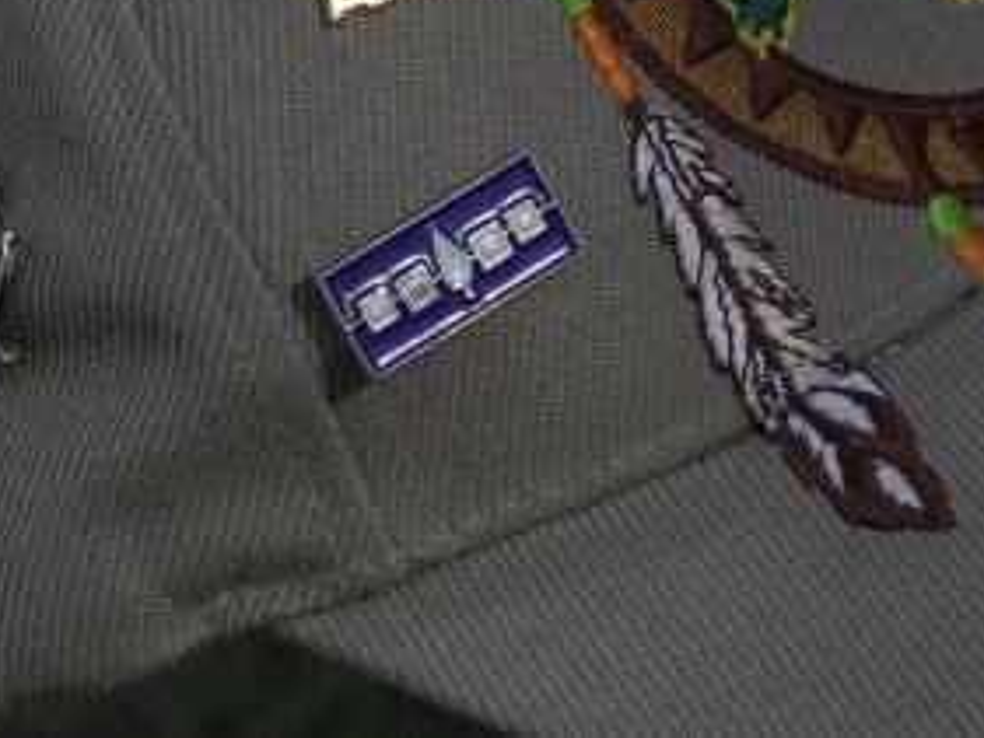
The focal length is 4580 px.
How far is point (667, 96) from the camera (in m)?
0.49
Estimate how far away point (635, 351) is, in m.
0.48
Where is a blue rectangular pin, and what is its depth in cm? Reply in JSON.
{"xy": [446, 267], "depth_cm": 47.6}
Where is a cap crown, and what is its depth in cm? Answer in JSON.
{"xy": [190, 47], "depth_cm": 47.6}
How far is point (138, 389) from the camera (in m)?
0.48
